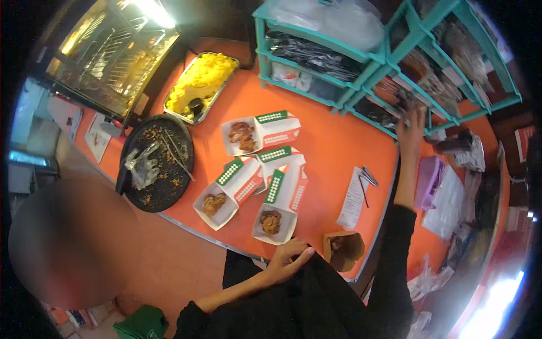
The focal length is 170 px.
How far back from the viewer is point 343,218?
1.827 ft

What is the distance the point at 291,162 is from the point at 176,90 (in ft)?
1.639

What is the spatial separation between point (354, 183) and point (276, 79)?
0.454m

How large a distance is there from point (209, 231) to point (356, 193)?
22.07 inches

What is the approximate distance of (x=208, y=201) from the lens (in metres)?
0.516

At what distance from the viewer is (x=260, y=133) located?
0.530 meters

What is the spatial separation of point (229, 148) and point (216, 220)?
23.7 cm

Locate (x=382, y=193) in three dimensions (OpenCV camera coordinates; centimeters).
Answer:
(41.5, 6.8, 56.9)

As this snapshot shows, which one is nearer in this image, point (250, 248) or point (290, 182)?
point (290, 182)

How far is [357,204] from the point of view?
1.844ft

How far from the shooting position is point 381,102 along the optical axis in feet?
1.386

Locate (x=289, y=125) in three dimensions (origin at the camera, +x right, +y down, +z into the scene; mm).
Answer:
(48, -159, 535)

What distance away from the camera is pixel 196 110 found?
0.562 meters

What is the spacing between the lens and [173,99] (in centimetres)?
51.6

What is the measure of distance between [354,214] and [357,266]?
22.8cm

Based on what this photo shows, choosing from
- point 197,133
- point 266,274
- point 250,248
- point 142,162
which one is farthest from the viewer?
point 250,248

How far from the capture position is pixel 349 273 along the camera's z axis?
1.827ft

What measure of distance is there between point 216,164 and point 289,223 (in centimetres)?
31.6

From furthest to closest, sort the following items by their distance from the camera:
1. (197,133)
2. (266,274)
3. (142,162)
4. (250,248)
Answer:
(250,248), (197,133), (142,162), (266,274)

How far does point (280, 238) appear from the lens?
0.524 m

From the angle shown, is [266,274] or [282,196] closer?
[266,274]

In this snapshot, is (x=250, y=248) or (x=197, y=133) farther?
(x=250, y=248)

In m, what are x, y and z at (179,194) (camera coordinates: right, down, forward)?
(-0.308, 0.063, 0.502)
